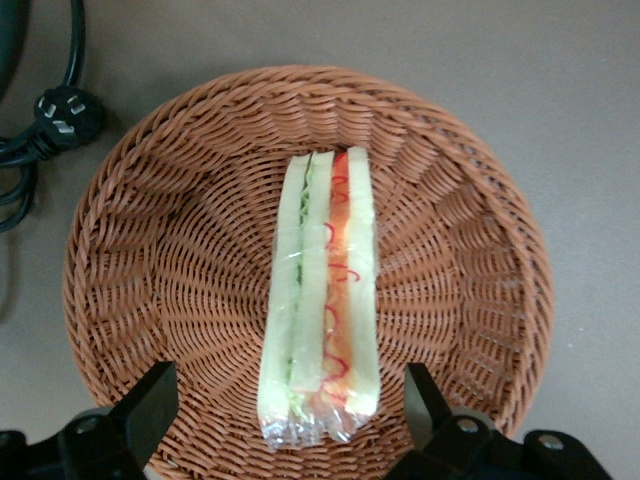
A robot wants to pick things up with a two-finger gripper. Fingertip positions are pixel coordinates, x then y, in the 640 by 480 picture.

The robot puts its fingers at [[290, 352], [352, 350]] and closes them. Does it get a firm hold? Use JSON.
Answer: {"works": false, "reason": "too_narrow"}

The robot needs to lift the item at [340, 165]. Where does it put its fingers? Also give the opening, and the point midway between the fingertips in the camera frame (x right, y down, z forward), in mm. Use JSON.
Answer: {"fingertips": [[244, 297], [407, 373]], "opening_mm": 84, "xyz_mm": [2, 42, 180]}

